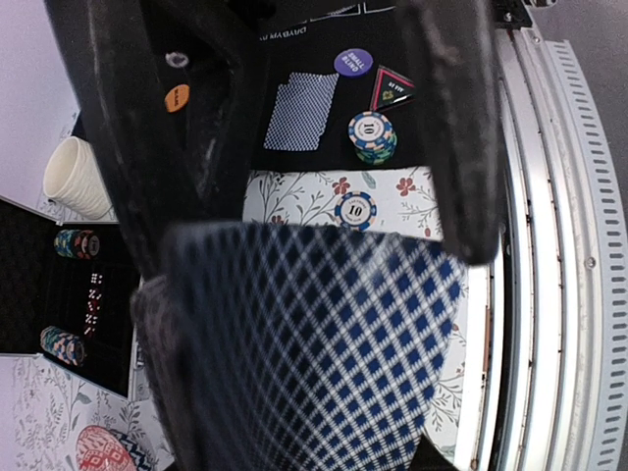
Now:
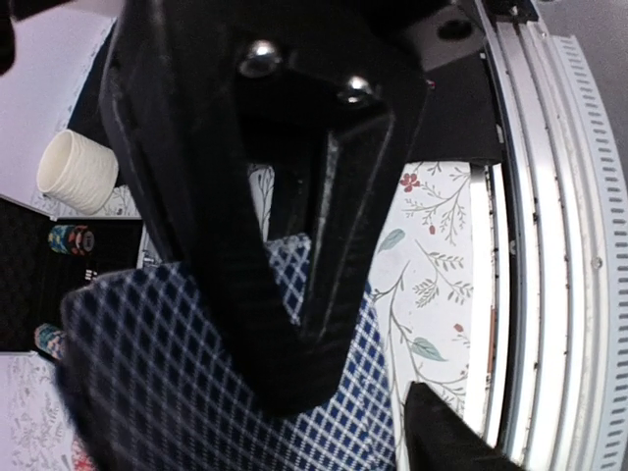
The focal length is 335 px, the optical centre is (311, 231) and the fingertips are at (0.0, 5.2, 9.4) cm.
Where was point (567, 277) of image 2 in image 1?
[561, 277]
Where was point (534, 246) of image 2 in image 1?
[527, 247]
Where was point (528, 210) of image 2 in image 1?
[521, 212]
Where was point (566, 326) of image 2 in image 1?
[560, 325]
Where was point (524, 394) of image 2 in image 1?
[519, 393]
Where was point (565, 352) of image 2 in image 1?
[559, 351]
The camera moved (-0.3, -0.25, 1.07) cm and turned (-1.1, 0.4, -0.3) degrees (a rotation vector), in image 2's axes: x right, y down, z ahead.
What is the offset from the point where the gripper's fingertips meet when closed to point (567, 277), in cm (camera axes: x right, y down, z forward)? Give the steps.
Match in image 1: (561, 277)
Lens distortion: too large to triangulate
Depth by eye ≈ 23.4 cm
Right of the camera ≈ 22.7 cm
Down from the camera ≈ 4.1 cm
From the fingertips = (right, down, depth) - fingertips = (22.7, 4.1, 23.4) - (0.0, 5.2, 9.4) = (22.7, -1.1, 14.0) cm
Between the fingers? no
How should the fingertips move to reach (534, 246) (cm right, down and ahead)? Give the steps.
Match in image 1: (527, 247)
Lens distortion: too large to triangulate
Depth by eye ≈ 25.0 cm
Right of the camera ≈ 19.7 cm
Down from the camera ≈ 1.4 cm
From the fingertips = (right, down, depth) - fingertips = (19.7, 1.4, 25.0) - (0.0, 5.2, 9.4) = (19.7, -3.8, 15.6) cm
Between the fingers? no
